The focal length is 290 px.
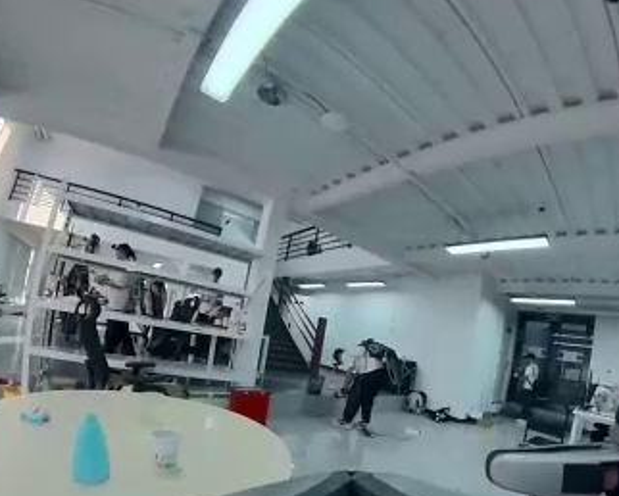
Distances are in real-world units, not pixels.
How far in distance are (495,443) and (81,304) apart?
5055mm

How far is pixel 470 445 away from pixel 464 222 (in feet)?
9.867

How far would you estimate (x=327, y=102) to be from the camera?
2308mm

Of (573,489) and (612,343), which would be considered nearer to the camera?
(573,489)

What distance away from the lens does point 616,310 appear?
3625mm

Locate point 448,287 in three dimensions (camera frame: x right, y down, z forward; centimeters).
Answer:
(259.5, 64.4, 502.5)

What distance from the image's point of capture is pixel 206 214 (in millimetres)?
9232

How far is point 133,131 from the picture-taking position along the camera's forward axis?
2852mm

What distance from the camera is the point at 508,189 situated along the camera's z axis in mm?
2562

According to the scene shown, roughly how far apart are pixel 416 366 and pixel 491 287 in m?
2.092

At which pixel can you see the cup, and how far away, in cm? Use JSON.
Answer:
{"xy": [168, 448], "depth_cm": 54.7}

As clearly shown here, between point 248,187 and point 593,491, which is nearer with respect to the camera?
point 593,491

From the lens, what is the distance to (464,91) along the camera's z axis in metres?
1.810

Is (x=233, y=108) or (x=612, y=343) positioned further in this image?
(x=612, y=343)

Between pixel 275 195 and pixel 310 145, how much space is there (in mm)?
918

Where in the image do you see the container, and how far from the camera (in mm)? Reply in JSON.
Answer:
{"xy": [89, 448], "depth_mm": 427}

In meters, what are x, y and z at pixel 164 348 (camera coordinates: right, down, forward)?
(-1.657, 1.043, 2.977)

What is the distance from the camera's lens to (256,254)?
3014mm

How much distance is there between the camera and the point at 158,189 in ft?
25.995
